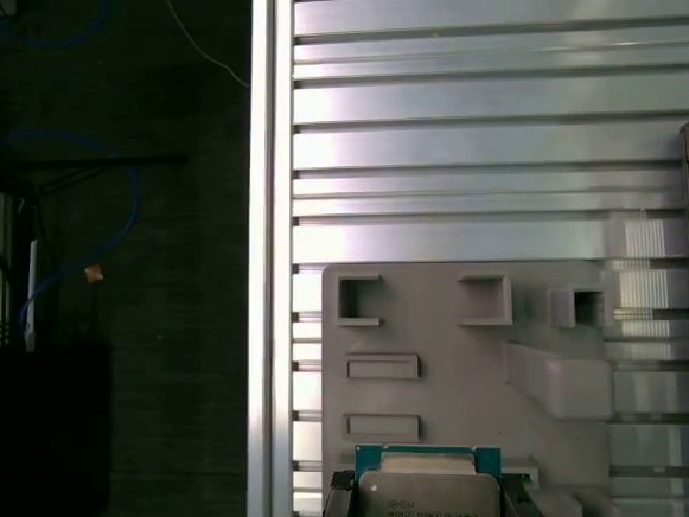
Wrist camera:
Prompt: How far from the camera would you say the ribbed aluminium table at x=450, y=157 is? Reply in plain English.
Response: Seen from the camera, the ribbed aluminium table at x=450, y=157 lies at a depth of 38.6cm.

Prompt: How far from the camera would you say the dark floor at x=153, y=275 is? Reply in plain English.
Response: Seen from the camera, the dark floor at x=153, y=275 lies at a depth of 127.3cm.

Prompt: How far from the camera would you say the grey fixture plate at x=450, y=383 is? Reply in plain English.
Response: Seen from the camera, the grey fixture plate at x=450, y=383 lies at a depth of 36.0cm.

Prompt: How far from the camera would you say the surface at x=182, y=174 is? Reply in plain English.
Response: Seen from the camera, the surface at x=182, y=174 lies at a depth of 128.8cm.

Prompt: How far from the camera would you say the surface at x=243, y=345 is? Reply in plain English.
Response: Seen from the camera, the surface at x=243, y=345 lies at a depth of 122.5cm.

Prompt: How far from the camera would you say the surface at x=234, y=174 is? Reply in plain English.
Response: Seen from the camera, the surface at x=234, y=174 lies at a depth of 127.5cm.

